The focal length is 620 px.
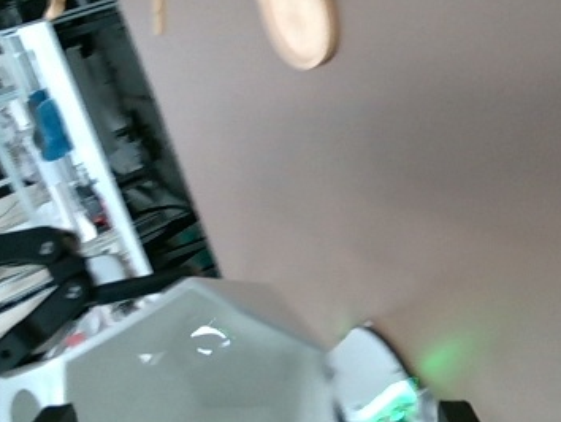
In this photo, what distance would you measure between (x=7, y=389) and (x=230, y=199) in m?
1.039

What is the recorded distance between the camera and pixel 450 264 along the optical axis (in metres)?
0.705

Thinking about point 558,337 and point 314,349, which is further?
point 558,337

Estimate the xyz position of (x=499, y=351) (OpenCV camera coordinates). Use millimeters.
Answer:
(252, 161, 699)

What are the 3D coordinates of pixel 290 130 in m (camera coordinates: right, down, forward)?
(0.016, -0.118, 0.900)

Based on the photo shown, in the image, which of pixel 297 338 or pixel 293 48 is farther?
pixel 293 48

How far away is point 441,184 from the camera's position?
2.144ft

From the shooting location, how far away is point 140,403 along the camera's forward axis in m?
0.192

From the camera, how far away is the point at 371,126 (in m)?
0.716

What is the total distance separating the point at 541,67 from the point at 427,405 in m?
0.572

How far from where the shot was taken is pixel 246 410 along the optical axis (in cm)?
19.8

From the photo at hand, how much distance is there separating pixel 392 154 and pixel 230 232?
706 millimetres

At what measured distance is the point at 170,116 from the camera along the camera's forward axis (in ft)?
4.481

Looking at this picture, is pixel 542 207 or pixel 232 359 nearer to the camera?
pixel 232 359

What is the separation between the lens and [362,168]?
30.54 inches

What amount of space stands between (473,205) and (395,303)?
27.5cm

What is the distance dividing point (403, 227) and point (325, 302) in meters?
0.355

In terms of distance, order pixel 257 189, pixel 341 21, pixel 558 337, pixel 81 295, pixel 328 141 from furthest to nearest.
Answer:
1. pixel 257 189
2. pixel 328 141
3. pixel 341 21
4. pixel 558 337
5. pixel 81 295

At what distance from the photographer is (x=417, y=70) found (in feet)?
1.983

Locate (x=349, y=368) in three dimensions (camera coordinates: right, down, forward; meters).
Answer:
(0.108, 0.245, 0.960)

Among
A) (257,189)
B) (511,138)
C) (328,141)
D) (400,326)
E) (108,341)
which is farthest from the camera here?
(257,189)

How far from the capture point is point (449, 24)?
0.541m

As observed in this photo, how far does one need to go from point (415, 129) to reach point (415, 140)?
1.4 cm
